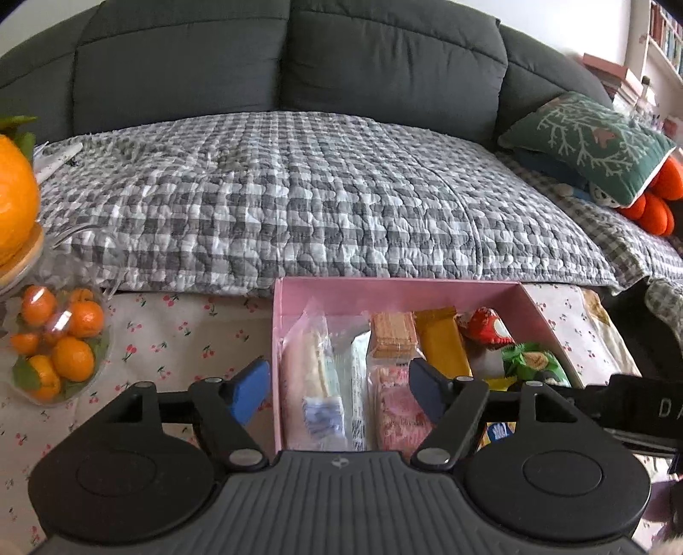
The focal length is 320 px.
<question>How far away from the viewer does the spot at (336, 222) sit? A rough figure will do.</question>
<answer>That's 30 cm.</answer>
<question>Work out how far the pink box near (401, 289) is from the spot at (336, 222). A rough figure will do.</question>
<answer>Somewhere around 9 cm.</answer>
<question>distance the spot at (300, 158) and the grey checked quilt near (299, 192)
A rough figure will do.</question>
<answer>Roughly 10 cm.</answer>
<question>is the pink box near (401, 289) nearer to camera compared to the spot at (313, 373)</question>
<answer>no</answer>
